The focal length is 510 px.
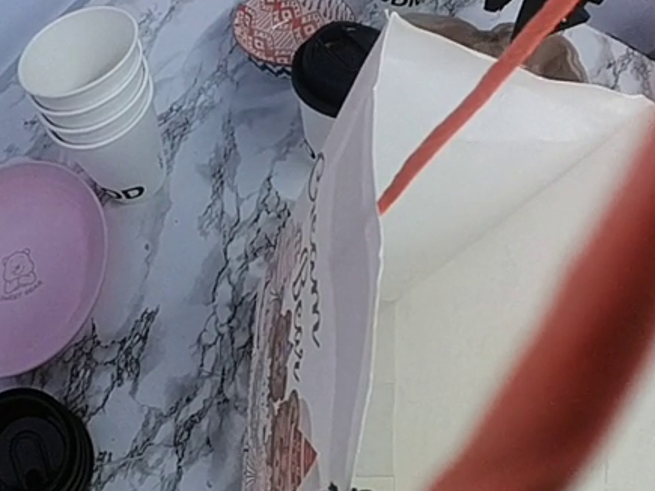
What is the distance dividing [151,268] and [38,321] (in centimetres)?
11.0

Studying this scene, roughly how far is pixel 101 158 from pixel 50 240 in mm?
116

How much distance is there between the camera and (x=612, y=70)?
53.3 centimetres

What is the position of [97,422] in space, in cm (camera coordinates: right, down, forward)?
(-18.1, 13.8, 35.4)

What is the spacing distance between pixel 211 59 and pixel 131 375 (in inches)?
12.80

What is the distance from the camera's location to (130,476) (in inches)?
13.37

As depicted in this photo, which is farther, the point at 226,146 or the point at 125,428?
the point at 226,146

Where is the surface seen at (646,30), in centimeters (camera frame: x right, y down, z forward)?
(46.0, -31.3, 59.1)

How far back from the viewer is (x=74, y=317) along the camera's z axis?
37.8cm

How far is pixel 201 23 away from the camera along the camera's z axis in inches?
20.62

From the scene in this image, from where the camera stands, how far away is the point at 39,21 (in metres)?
0.519

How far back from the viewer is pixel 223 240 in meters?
0.419

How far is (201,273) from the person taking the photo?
0.407m

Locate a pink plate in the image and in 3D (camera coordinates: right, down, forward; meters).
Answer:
(11, 268), at (-0.282, 0.020, 0.394)

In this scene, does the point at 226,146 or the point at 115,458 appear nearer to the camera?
the point at 115,458

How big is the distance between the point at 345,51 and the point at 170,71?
0.231m

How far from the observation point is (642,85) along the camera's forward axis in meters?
0.528

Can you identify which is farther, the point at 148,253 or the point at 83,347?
the point at 148,253

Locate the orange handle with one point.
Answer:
(604, 255)
